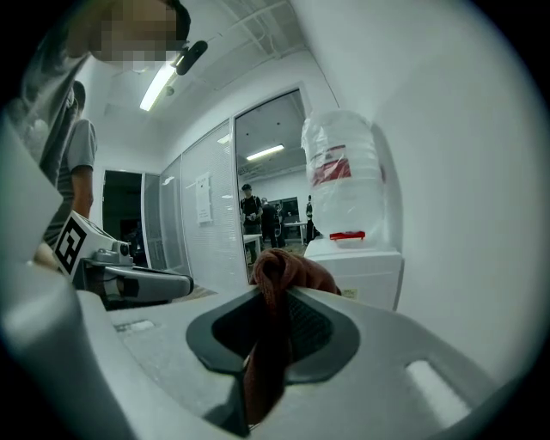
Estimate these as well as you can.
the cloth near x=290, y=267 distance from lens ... 98 millimetres.
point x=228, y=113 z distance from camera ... 1402 millimetres.
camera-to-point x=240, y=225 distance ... 1415 millimetres.
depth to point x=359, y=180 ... 310 millimetres.
